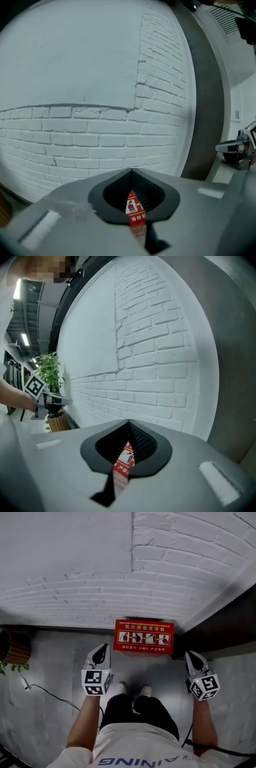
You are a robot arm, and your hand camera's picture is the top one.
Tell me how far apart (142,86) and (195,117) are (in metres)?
0.43

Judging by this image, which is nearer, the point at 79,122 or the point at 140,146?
the point at 79,122

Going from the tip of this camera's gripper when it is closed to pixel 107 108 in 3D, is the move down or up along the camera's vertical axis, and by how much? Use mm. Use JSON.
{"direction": "up", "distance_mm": 139}

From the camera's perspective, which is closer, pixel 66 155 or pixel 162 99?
pixel 66 155

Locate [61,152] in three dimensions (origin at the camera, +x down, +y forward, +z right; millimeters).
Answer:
(117, 282, -315)

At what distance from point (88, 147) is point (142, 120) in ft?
0.93

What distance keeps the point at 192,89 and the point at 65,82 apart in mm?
748

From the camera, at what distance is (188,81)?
1.312ft

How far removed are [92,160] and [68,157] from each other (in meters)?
0.12

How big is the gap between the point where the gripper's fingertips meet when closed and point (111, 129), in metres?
0.24

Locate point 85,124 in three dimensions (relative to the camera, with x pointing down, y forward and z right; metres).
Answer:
(-0.014, 0.296, -0.182)

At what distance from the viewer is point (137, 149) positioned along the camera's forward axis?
377mm

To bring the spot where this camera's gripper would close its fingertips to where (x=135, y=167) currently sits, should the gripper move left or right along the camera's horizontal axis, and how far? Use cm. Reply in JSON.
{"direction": "right", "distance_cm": 3.2}

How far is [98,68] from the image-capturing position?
266mm

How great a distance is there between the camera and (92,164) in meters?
0.33

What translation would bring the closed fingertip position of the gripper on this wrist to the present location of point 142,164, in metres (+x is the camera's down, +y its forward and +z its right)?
(0.153, 0.292, 0.076)

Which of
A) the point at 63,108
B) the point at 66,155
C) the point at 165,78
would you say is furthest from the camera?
the point at 165,78

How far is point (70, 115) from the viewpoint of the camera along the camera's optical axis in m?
0.27

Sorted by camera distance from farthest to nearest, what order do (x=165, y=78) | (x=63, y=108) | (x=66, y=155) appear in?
(x=165, y=78)
(x=66, y=155)
(x=63, y=108)

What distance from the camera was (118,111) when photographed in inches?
12.76

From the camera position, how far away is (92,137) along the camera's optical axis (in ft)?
1.02

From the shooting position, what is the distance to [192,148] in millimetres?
430

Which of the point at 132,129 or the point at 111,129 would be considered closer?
the point at 111,129

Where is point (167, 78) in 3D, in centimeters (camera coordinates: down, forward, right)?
(-28.4, 36.1, 22.5)

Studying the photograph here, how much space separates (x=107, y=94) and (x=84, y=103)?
4.09 inches

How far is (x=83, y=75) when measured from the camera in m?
0.26

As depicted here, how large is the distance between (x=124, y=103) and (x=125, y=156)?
25.3 cm
